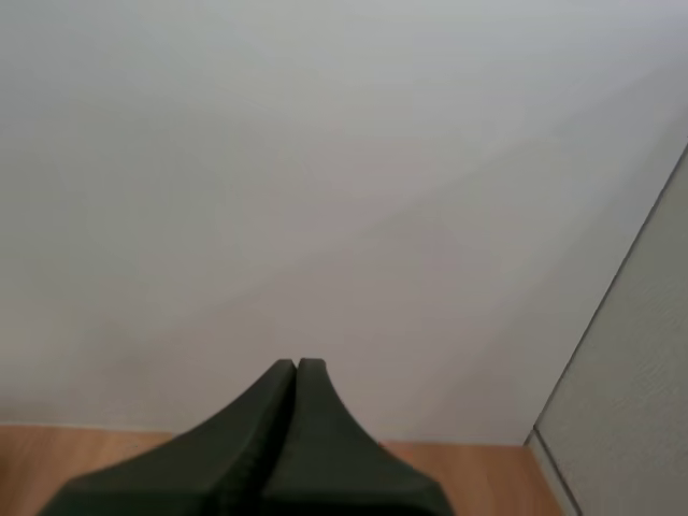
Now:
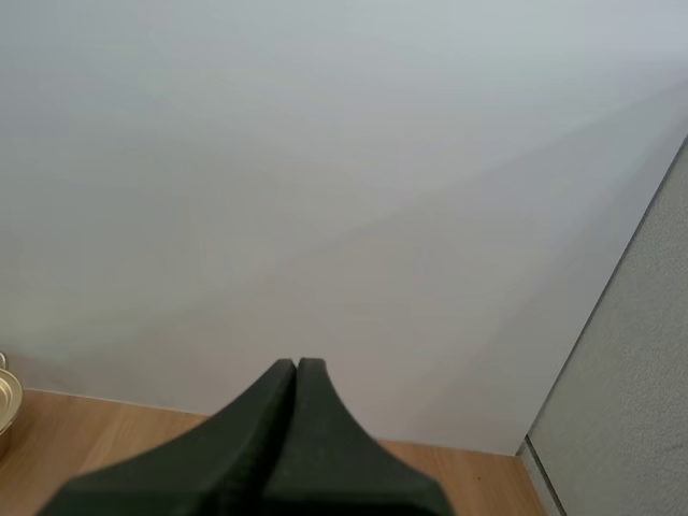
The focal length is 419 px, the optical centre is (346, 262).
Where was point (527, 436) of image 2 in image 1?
[534, 427]
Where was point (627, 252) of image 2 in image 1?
[639, 237]
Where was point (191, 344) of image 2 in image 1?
[176, 366]
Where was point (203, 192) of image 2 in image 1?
[168, 209]
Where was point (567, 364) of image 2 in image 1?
[574, 354]
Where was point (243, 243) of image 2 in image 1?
[219, 260]
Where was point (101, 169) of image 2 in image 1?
[46, 192]
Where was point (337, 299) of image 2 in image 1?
[328, 309]
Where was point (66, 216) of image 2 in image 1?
[14, 246]
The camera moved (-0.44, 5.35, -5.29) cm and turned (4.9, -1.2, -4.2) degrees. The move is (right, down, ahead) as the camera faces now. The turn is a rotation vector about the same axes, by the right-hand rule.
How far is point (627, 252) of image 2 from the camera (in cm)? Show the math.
Match in image 1: (639, 237)
Lens distortion: small
With the camera's turn undone = (639, 237) rotated by (-4.9, 1.2, 4.2) degrees = (652, 295)
Shift in y = 295 - 252 = 43 px
Pixels from centre = 295 - 262 = 33 px
Depth = (focal length * move down - pixels from centre * move ahead) / shift = (419 * 5.35 - 33 * (-5.29)) / 43 = (2241.65 - (-174.57)) / 43 = 2416.22 / 43 = 56.2 cm
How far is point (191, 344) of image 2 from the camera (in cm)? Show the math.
Match in image 1: (176, 366)
Lens distortion: small
With the camera's turn undone = (176, 366) rotated by (-4.9, 1.2, 4.2) degrees = (174, 391)
Shift in y = 391 - 344 = 47 px
Pixels from centre = 391 - 262 = 129 px
Depth = (focal length * move down - pixels from centre * move ahead) / shift = (419 * 5.35 - 129 * (-5.29)) / 47 = (2241.65 - (-682.41)) / 47 = 2924.06 / 47 = 62.2 cm
